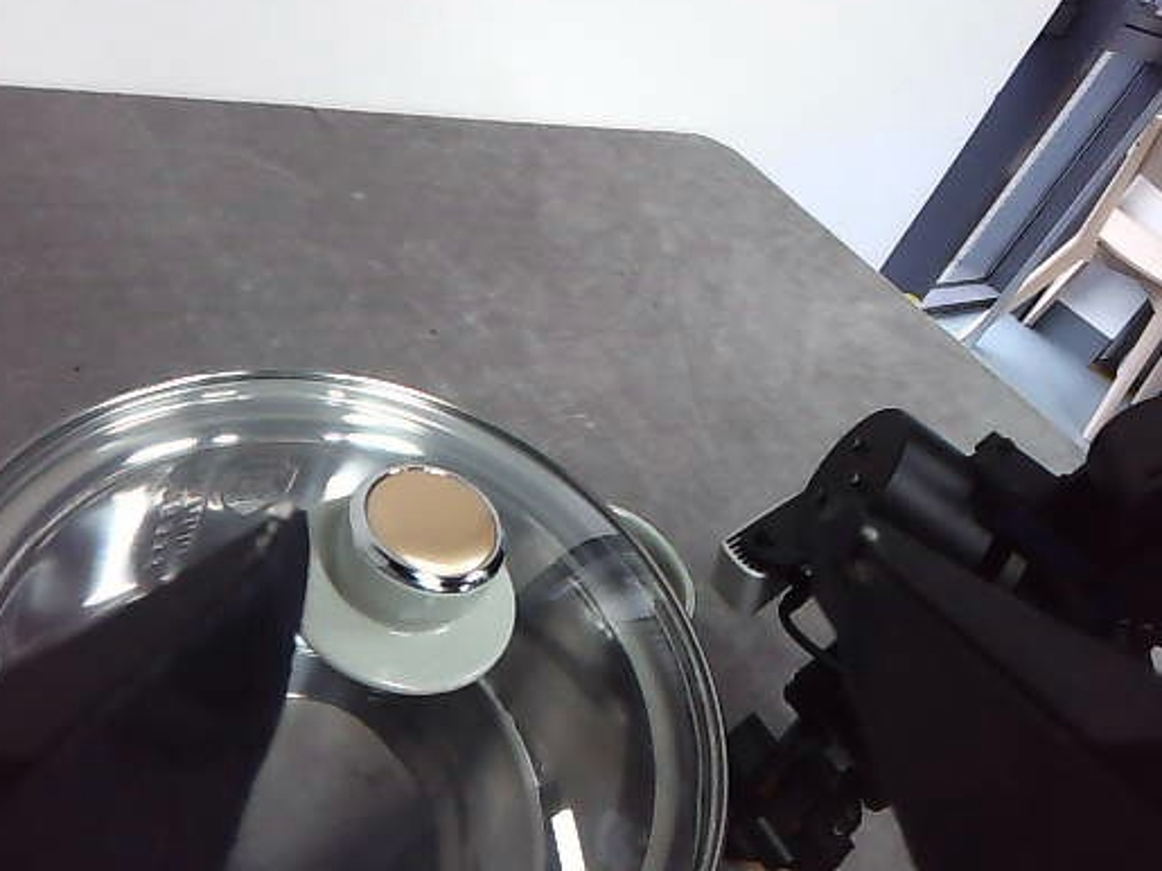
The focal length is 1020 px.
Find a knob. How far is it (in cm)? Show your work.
Pixel: (432, 531)
Opposite edges: (381, 475), (483, 577)
Size in pixels = sqrt((483 - 381)**2 + (577 - 475)**2) = 144 px
Real size ~ 4.1 cm
Depth = focal length * real size / size in pixels = 1020 * 4.1 / 144 = 29.0 cm
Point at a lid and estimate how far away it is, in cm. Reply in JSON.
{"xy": [95, 531], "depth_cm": 31.7}
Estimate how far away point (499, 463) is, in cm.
40.4
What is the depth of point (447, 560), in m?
0.27
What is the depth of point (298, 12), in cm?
81.6
